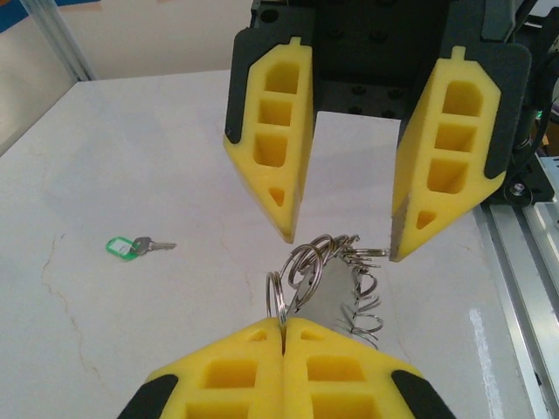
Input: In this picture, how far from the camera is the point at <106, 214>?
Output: Roughly 0.436 metres.
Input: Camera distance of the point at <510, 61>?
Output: Roughly 0.100 metres.
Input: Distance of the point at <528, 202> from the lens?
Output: Roughly 0.342 metres.
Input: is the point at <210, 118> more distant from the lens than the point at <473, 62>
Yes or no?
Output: Yes.
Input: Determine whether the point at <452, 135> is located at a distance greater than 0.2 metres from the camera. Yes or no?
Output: No.
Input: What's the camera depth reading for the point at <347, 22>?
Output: Roughly 0.120 metres.
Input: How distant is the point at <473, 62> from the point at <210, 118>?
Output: Roughly 0.494 metres.
